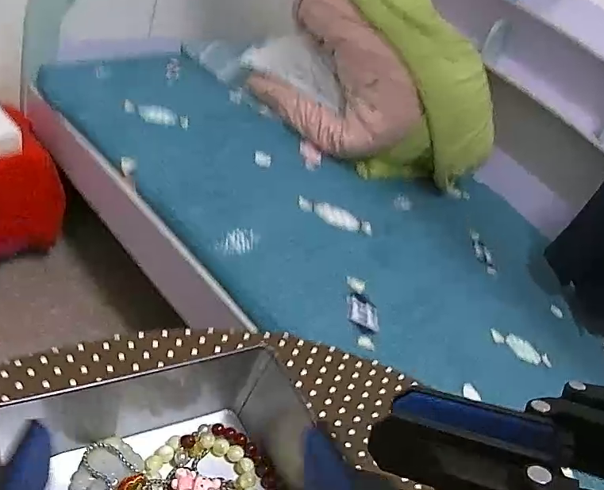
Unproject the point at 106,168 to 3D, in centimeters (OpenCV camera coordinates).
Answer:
(-40.9, -17.2, 97.7)

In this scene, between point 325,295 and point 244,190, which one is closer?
point 325,295

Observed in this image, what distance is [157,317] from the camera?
4.019 ft

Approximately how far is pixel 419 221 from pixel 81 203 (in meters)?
1.017

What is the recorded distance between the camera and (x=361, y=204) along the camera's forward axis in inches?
46.27

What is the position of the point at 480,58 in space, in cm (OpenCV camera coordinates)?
(56.1, -55.9, 132.6)

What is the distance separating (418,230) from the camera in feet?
3.905

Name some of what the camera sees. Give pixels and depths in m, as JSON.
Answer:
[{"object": "silver tin", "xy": [255, 386], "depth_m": 0.260}, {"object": "blue cover", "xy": [297, 222], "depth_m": 1.008}, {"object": "round brown polka-dot table", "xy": [352, 381], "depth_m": 0.345}]

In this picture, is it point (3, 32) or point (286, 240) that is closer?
point (286, 240)

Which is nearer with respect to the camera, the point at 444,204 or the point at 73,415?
the point at 73,415

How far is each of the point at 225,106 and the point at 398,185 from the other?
524mm

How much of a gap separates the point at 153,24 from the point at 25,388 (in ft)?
4.710

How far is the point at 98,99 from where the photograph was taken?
112.8 centimetres

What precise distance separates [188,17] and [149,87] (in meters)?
0.388

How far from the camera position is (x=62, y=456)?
21.7cm

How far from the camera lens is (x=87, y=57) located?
129.3 cm

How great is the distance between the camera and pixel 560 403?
0.486 ft

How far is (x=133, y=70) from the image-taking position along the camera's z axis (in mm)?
1324
